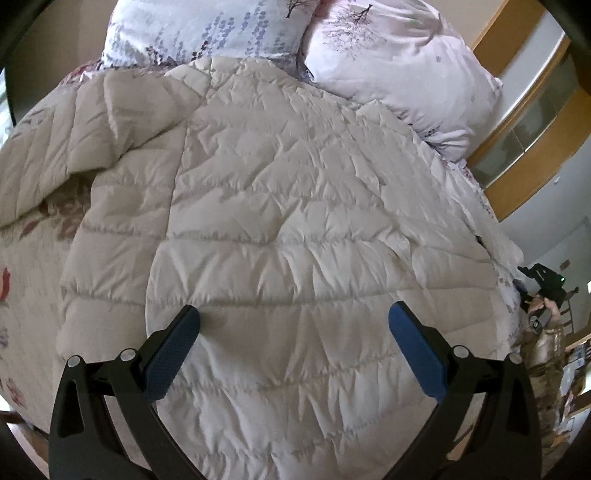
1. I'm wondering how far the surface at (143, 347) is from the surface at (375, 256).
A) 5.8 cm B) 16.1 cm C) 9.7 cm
B) 16.1 cm
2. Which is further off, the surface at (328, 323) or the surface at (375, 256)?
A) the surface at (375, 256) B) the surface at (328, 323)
A) the surface at (375, 256)
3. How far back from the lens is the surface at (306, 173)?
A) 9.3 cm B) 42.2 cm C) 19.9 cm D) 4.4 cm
C) 19.9 cm
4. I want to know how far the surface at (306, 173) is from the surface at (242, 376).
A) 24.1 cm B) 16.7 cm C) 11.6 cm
B) 16.7 cm
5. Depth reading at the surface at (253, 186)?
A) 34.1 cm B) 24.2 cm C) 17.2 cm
C) 17.2 cm
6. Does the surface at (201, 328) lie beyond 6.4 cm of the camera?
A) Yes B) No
A) Yes
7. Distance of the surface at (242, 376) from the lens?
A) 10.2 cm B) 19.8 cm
A) 10.2 cm
